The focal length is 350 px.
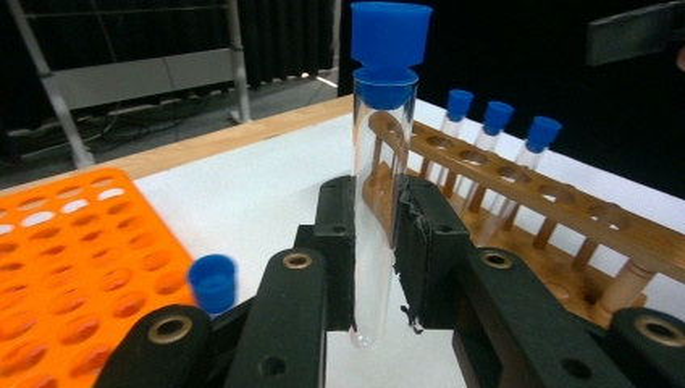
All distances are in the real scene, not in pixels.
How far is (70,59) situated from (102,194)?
1.749 meters

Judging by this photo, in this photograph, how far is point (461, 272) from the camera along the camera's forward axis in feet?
0.237

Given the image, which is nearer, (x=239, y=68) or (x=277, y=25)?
(x=239, y=68)

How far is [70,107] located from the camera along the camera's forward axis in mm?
1376

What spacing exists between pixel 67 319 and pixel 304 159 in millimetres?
274

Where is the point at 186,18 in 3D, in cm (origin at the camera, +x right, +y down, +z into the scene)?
(-81.5, -91.9, 181.9)

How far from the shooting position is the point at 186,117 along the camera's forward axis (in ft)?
6.292

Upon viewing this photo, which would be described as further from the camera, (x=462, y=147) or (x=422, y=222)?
(x=462, y=147)

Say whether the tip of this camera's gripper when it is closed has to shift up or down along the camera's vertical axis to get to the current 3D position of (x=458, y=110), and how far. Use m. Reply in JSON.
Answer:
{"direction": "up", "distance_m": 0.068}

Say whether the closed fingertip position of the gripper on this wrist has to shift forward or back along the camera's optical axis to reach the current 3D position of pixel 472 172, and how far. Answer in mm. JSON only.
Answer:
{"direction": "forward", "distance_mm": 132}

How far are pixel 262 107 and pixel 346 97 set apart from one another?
1.537m

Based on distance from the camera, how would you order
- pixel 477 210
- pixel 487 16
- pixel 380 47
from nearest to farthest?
pixel 380 47
pixel 477 210
pixel 487 16

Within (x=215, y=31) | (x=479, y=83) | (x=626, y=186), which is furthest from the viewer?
(x=215, y=31)

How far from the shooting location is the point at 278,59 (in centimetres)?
230.5

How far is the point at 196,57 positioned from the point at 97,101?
0.442 meters

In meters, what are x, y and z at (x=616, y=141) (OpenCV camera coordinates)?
(0.624, -0.121, 0.793)

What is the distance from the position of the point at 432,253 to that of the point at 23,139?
2204 mm

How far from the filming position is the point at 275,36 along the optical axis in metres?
2.219

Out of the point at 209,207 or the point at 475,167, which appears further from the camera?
the point at 209,207

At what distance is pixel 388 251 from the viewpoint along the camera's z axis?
8.9 centimetres

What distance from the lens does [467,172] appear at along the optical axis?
24.8 centimetres

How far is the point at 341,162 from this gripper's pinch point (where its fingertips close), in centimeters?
30.1

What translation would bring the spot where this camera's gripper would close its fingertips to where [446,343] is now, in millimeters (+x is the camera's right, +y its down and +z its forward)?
(59, 90, 116)

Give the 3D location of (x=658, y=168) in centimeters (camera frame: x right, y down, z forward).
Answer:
(67.4, -5.5, 74.3)

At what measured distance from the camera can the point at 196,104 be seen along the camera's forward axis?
205.4 centimetres

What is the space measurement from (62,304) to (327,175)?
10.00 inches

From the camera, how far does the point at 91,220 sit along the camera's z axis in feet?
0.802
